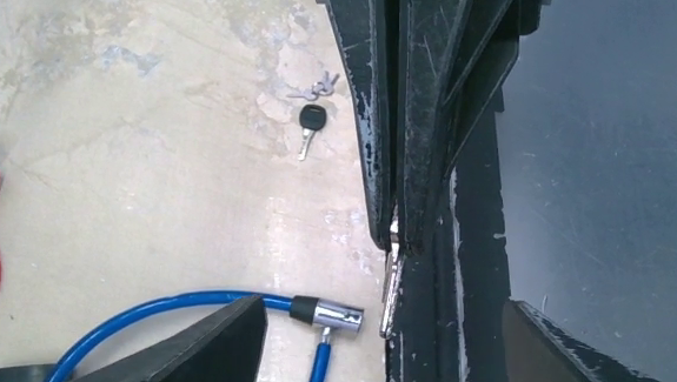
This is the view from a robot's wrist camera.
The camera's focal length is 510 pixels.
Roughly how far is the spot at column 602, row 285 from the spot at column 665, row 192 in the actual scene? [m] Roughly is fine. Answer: around 0.14 meters
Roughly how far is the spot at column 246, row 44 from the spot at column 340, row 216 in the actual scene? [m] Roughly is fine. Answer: around 0.23 meters
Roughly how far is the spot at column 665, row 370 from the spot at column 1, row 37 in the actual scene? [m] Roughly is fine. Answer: around 0.72 meters
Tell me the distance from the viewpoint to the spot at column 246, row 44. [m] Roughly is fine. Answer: around 0.57 meters
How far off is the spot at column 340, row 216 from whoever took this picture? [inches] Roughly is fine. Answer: around 19 inches
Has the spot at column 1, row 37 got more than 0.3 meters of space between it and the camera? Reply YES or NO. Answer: YES
